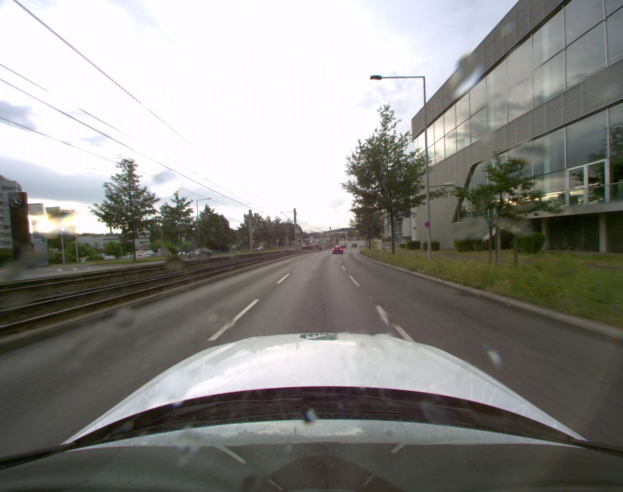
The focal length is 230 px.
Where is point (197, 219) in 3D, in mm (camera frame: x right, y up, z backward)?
(-24647, 5208, -48423)

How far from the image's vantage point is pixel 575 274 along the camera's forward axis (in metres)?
5.24

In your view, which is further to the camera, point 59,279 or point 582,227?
point 582,227

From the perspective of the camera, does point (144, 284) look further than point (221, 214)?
No

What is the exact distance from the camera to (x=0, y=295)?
7.04 metres

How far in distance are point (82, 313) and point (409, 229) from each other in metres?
80.3

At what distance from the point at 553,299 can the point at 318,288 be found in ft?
20.0

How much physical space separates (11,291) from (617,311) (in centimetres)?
1515

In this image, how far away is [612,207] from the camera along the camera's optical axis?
12404 mm

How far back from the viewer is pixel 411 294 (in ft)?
23.2

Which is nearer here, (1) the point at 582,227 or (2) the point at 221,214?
(1) the point at 582,227

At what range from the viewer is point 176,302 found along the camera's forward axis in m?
6.47

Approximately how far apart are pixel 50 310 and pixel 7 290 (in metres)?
4.24

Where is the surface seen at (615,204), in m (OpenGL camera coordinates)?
(15.75, 2.08, -12.24)

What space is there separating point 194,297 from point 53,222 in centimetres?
4155

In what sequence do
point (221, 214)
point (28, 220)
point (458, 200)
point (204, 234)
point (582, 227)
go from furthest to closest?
1. point (221, 214)
2. point (204, 234)
3. point (28, 220)
4. point (582, 227)
5. point (458, 200)

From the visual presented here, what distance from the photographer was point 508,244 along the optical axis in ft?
73.2

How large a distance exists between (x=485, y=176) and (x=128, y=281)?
15317 mm

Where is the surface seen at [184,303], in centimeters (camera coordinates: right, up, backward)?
(-361, -158, -641)

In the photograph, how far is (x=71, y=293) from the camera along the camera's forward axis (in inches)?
309

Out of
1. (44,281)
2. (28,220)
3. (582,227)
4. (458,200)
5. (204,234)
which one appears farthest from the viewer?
(204,234)

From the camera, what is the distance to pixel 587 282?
15.8 ft

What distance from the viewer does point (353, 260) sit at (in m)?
23.5
